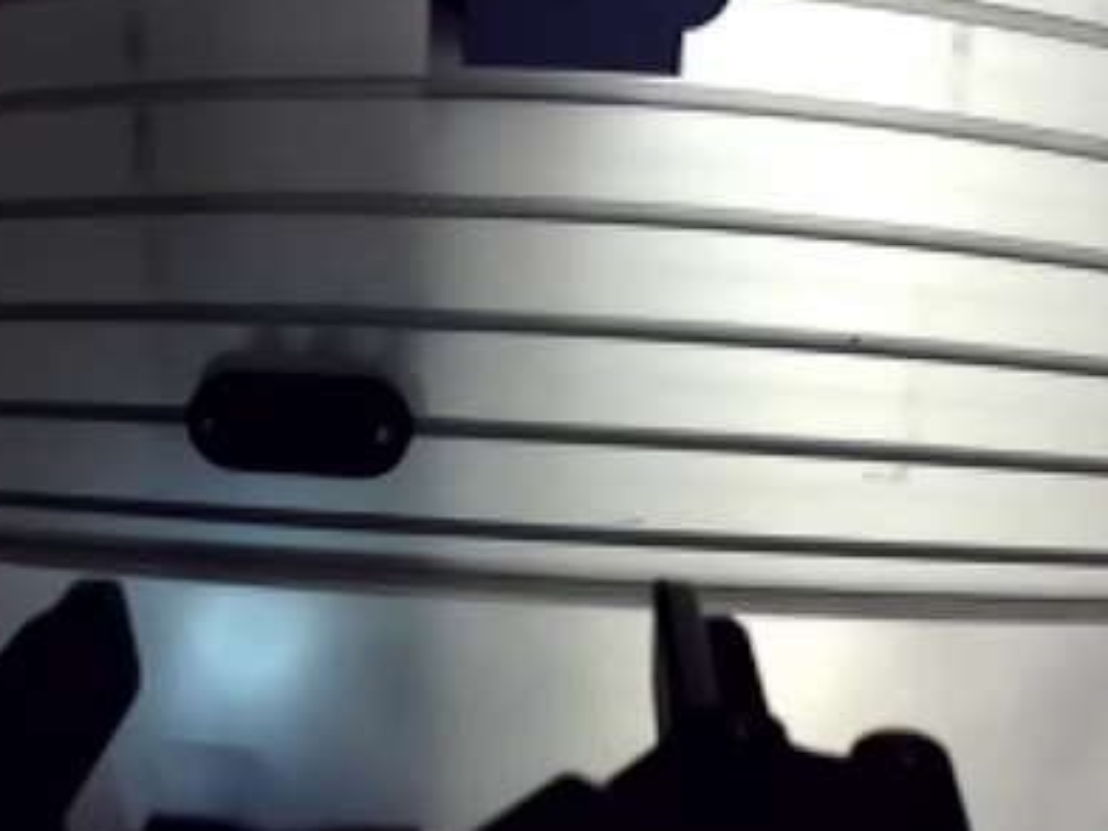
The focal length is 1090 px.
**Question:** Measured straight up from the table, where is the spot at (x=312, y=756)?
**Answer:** 0.0 centimeters

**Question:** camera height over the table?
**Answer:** 44.5 centimeters

